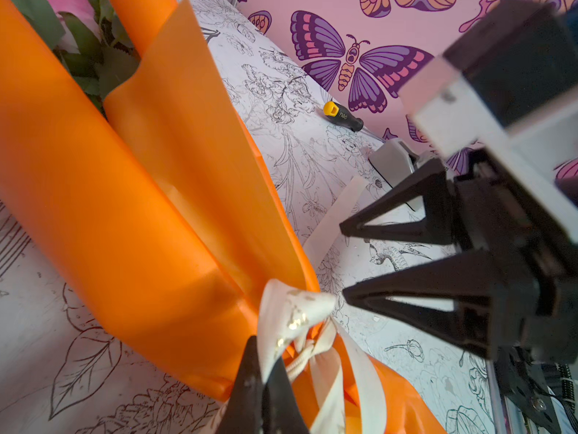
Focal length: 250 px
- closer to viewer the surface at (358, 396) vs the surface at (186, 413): The surface at (358, 396)
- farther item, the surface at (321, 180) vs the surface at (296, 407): The surface at (321, 180)
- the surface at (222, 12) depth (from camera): 0.50 m
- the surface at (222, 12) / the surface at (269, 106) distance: 0.29 m
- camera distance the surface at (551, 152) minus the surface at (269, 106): -0.27 m
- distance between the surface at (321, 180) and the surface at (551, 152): 0.25 m
